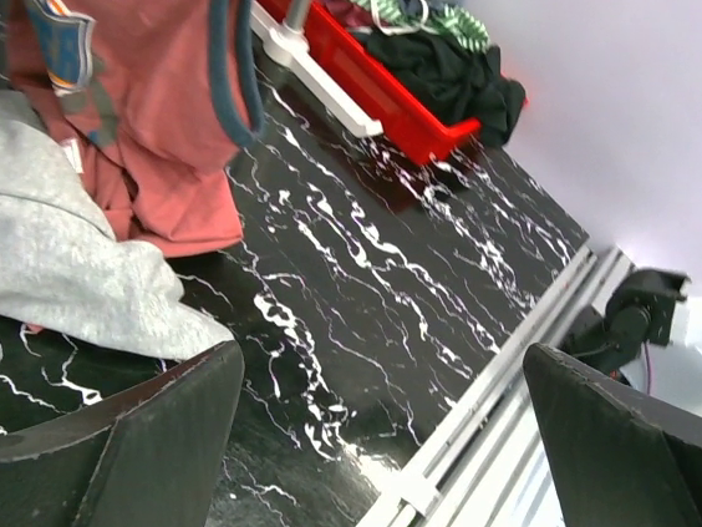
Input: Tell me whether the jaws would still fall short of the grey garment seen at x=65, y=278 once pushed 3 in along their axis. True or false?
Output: True
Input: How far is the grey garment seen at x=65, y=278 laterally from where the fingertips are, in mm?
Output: Left 218 mm
